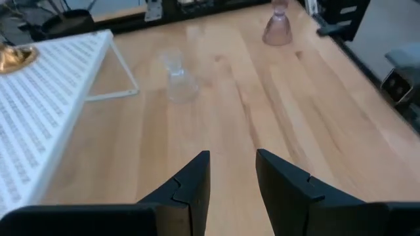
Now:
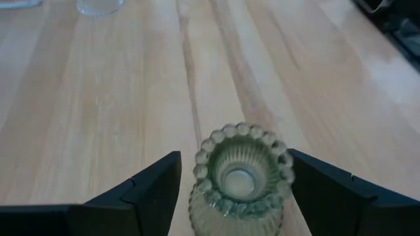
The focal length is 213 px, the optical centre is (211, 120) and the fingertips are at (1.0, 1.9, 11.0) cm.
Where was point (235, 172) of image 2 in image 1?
out of view
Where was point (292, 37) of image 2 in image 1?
[332, 123]
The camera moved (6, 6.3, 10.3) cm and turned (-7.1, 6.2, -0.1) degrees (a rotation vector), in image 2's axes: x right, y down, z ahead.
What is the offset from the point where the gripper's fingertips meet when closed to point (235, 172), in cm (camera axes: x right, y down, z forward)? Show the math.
Match in image 1: out of view, so can't triangulate
Estimated depth ≈ 9.3 cm
Right of the camera = (x − centre x) × depth / focal length = (235 − 211) × 9.3 / 213 = 1.0 cm
Down from the camera = (y − centre y) × depth / focal length = (172 − 120) × 9.3 / 213 = 2.3 cm
Offset = (right, down, depth) − fingertips = (1.0, 2.3, 9.3) − (1.0, 1.9, 11.0) = (0.0, 0.4, -1.7) cm
Would closing now pinch that exact spot? yes
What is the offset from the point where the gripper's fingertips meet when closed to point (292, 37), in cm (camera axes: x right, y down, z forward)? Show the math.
Match in image 1: (332, 123)
Lens distortion: small
Without the rotation = (332, 123) rotated by (7.1, -6.2, 0.1) degrees = (304, 97)
Parallax in y = 97 − 37 = 60 px
Pixels from centre = 97 − 120 = -23 px
Depth = (focal length × move down − pixels from centre × move ahead) / parallax = (213 × 6.3 − (-23) × 10.3) / 60 = (1341.9 − (-236.9)) / 60 = 1578.8 / 60 = 26.3 cm
Right of the camera ≈ 10.0 cm
Down from the camera ≈ -10.4 cm
Offset = (right, down, depth) − fingertips = (10.0, -10.4, 26.3) − (1.0, 1.9, 11.0) = (9.0, -12.3, 15.3) cm
Would closing now pinch that exact spot? no
